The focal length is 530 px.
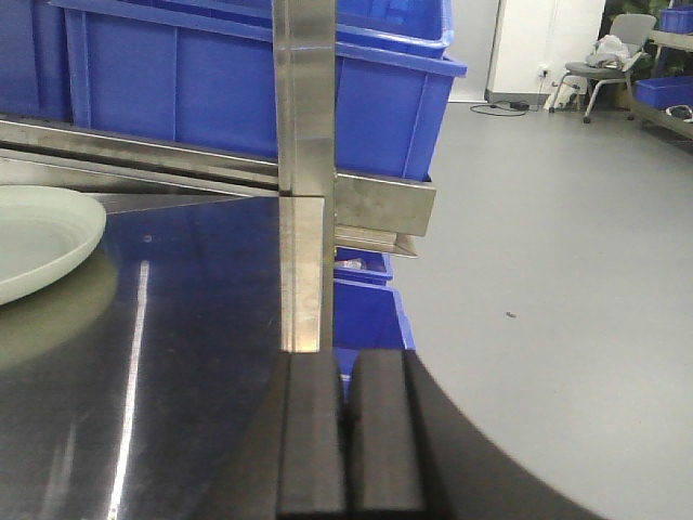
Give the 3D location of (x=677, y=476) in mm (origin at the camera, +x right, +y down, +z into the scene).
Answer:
(777, 549, 1264)

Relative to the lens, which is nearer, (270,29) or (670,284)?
(270,29)

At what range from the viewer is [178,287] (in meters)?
0.440

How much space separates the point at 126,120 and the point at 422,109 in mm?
357

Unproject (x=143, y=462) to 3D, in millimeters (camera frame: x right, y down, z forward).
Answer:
(-106, 116, 284)

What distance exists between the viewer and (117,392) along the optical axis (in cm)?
32.9

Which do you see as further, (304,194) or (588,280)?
(588,280)

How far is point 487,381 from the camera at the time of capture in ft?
5.061

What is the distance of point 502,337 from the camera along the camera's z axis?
5.718ft

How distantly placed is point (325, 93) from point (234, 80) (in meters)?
0.123

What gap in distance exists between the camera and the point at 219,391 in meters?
0.333

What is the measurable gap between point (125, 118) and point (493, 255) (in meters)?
1.893

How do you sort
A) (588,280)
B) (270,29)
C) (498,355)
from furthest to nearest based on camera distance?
(588,280)
(498,355)
(270,29)

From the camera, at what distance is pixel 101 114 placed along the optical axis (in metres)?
0.656

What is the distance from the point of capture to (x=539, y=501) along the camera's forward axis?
67 millimetres

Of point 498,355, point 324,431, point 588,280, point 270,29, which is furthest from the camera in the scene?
point 588,280

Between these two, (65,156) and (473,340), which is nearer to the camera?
(65,156)

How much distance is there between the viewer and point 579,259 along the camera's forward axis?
7.557 ft

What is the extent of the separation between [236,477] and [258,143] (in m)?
0.597

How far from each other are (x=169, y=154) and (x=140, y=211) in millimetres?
87

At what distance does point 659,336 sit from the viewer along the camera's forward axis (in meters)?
1.801

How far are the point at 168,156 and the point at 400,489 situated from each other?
617 mm

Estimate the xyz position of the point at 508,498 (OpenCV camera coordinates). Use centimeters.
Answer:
(2.0, 3.2, 6.8)
